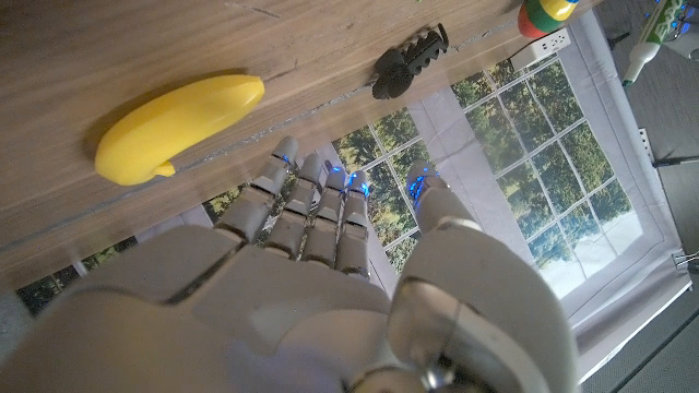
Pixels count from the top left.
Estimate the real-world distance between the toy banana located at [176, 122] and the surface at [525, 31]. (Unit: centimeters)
43.2cm
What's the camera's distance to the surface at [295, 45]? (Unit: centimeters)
19.4cm
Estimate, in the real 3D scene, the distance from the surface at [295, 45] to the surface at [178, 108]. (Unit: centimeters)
9.6cm
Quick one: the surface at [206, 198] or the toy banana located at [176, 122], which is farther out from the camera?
The surface at [206, 198]
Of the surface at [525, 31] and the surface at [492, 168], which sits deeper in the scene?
The surface at [492, 168]
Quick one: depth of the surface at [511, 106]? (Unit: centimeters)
71.6cm
